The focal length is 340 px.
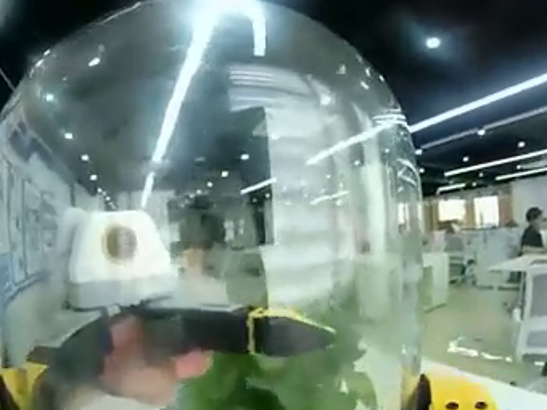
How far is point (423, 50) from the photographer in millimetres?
2683

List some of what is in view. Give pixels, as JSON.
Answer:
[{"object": "green plant", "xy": [274, 388]}]

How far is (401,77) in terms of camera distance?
3.186m

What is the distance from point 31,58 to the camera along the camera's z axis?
7.540 feet

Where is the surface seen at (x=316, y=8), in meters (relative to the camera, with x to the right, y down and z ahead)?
(0.374, -1.465, 2.255)

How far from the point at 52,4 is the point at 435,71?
3442 millimetres

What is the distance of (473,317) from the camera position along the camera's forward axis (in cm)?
340.7

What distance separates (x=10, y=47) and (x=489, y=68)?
4.519 meters

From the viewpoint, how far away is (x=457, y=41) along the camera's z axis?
2.458 m

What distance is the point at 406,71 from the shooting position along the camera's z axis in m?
3.062

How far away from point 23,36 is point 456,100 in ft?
14.620

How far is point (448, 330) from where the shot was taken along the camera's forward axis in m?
3.302

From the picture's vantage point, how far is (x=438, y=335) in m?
3.278

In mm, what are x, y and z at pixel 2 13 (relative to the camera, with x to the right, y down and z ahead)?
(-1961, -1509, 1657)
